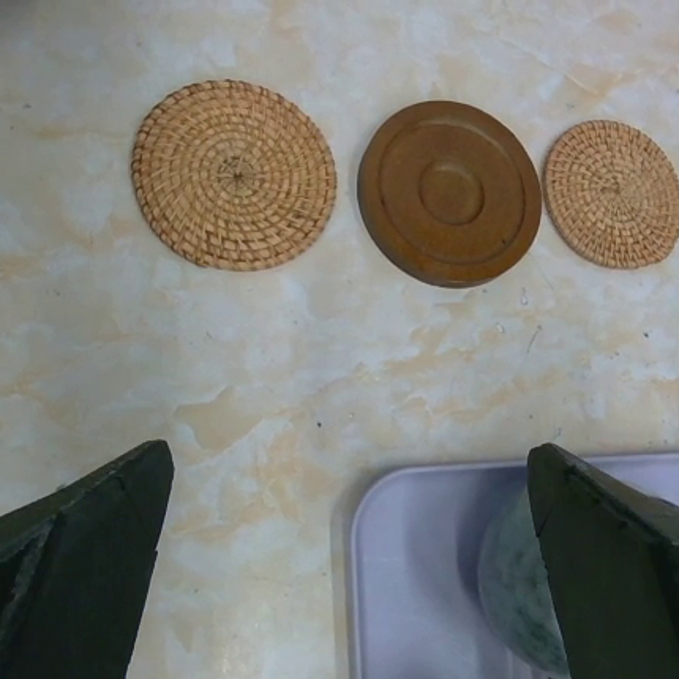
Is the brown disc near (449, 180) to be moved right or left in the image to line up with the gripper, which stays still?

left

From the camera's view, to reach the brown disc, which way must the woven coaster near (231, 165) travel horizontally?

right

